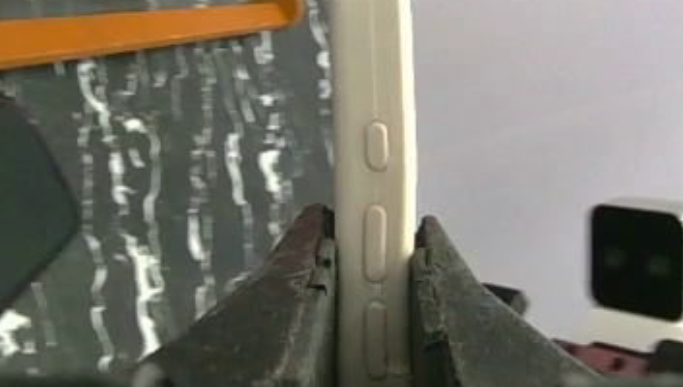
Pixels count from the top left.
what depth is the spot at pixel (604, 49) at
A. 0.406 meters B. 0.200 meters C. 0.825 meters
C.
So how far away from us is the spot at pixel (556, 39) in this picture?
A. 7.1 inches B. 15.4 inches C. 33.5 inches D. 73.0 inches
C.
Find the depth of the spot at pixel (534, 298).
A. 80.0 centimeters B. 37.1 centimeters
A.
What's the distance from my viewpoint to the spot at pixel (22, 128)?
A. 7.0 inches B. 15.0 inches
B.
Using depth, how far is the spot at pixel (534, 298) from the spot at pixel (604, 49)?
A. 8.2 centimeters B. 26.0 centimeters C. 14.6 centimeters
B.
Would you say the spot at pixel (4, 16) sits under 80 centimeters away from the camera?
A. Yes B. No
A.
